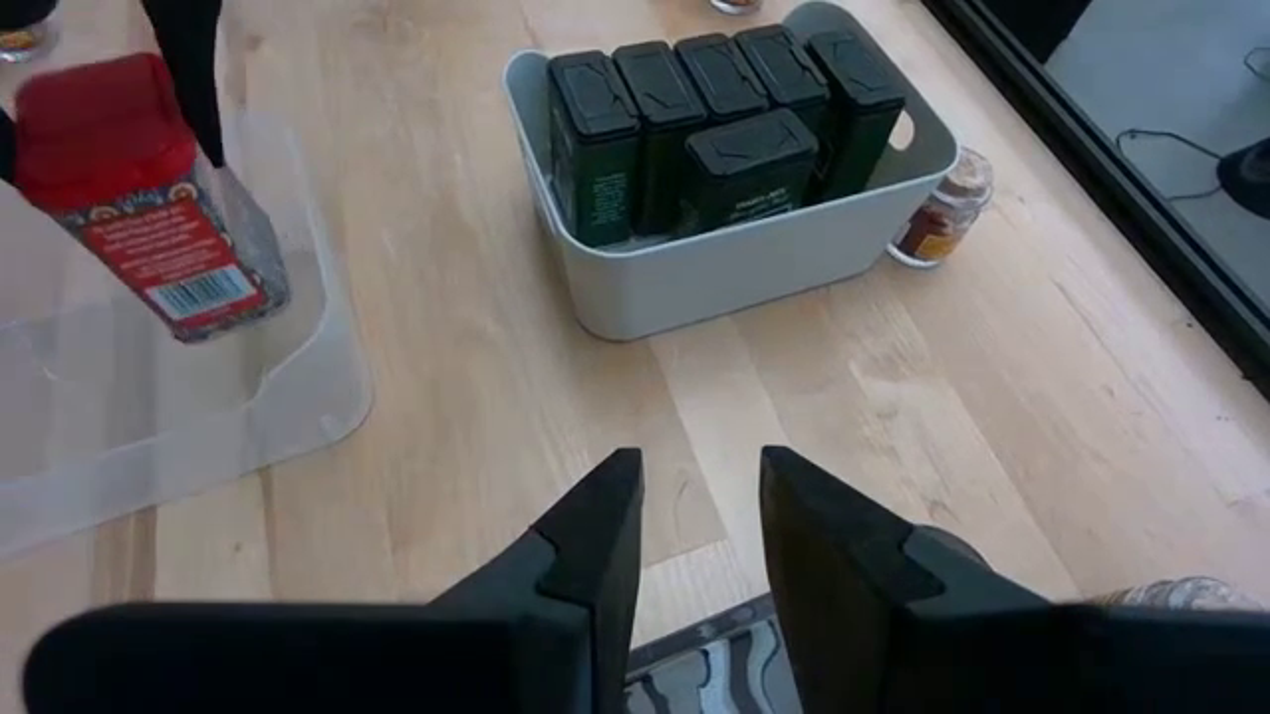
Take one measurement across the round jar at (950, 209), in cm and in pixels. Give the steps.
Real span ≈ 6.5 cm
Edge pixels: (910, 264), (987, 159)
Apparent span = √((987 − 910)² + (264 − 159)²) = 130 px
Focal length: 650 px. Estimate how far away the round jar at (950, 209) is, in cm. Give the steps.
Depth = focal length × real span ÷ apparent span = 650 × 6.5 ÷ 130 = 32.5 cm
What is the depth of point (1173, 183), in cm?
169.5
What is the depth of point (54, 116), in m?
0.203
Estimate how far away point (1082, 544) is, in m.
0.292
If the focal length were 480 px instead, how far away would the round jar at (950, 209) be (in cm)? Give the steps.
Depth = focal length × real span ÷ apparent span = 480 × 6.5 ÷ 130 = 24.0 cm
